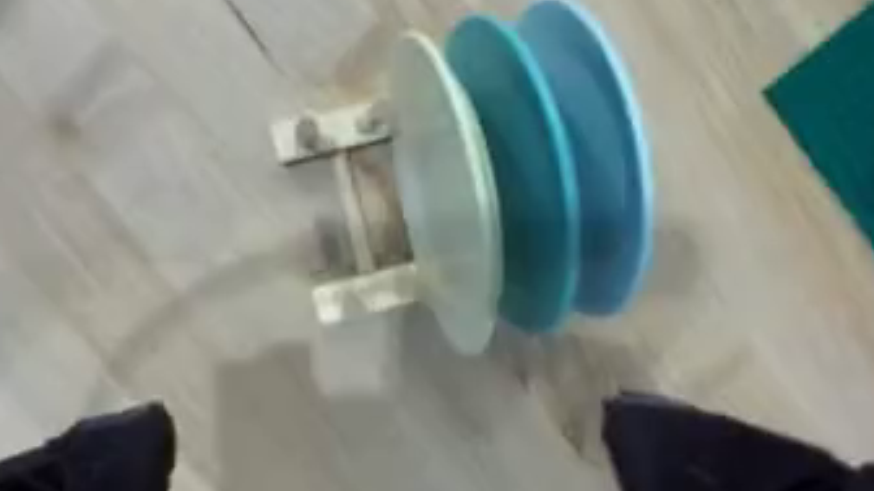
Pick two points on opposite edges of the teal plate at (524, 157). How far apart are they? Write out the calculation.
True size ≈ 10.4 cm
Edge pixels: (489, 15), (556, 325)
Size in the image = √((556 − 489)² + (325 − 15)²) = 317 px
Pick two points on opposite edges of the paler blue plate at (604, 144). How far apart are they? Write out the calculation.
True size ≈ 9.9 cm
Edge pixels: (562, 1), (626, 298)
Size in the image = √((626 − 562)² + (298 − 1)²) = 304 px
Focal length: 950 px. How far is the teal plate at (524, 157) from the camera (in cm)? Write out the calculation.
Depth = focal length × true size / size in the image = 950 × 10.4 / 317 = 31.2 cm
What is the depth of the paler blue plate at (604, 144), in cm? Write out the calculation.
Depth = focal length × true size / size in the image = 950 × 9.9 / 304 = 30.9 cm
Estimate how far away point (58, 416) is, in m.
0.41
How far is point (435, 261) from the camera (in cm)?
35.5
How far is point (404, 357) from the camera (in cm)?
41.4
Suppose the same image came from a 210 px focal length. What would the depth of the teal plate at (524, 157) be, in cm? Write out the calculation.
Depth = focal length × true size / size in the image = 210 × 10.4 / 317 = 6.9 cm
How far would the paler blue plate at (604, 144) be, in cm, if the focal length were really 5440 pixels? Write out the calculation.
Depth = focal length × true size / size in the image = 5440 × 9.9 / 304 = 177.2 cm
